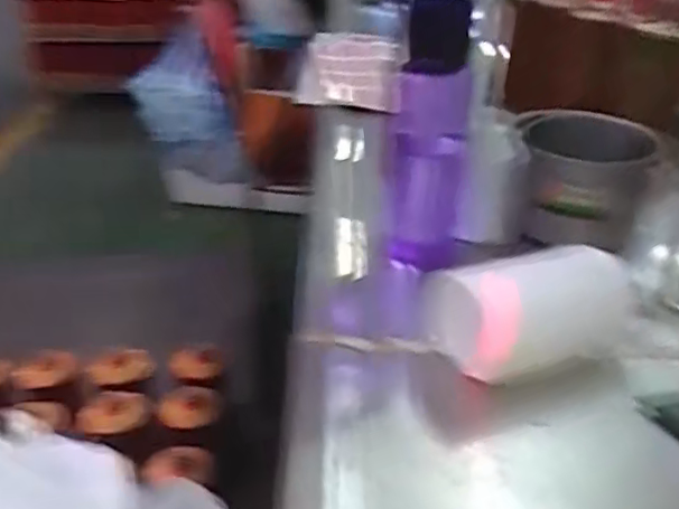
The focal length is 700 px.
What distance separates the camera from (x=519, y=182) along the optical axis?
639mm

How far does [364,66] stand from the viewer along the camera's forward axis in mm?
1036

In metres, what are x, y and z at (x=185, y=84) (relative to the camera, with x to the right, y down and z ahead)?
(-0.268, -0.296, 1.213)

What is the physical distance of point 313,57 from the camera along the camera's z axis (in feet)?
3.450

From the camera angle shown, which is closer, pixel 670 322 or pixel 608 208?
pixel 670 322

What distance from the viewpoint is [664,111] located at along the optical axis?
83.4 centimetres

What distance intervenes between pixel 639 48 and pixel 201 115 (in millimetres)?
769

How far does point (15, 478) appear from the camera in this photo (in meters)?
0.197

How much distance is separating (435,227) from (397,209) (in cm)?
4.3

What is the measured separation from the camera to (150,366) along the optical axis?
1162 mm

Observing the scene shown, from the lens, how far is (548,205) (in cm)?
62.7

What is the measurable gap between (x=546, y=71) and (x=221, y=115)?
2.247 feet

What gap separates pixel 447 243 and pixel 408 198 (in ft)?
0.188

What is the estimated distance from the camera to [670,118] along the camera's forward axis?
2.763ft

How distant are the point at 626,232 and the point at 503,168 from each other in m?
0.125

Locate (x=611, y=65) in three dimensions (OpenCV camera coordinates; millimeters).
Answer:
(313, -218, 804)

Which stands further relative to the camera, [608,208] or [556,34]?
[556,34]

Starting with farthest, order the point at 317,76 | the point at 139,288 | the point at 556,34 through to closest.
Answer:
the point at 139,288, the point at 317,76, the point at 556,34

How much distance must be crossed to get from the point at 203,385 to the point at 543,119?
699 millimetres

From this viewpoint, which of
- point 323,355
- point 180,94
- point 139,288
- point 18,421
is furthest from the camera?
point 139,288

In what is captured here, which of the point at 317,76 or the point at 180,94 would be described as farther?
the point at 180,94

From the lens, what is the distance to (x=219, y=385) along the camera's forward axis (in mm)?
1122

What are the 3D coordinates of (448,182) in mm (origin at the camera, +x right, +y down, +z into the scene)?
(100, -66, 639)
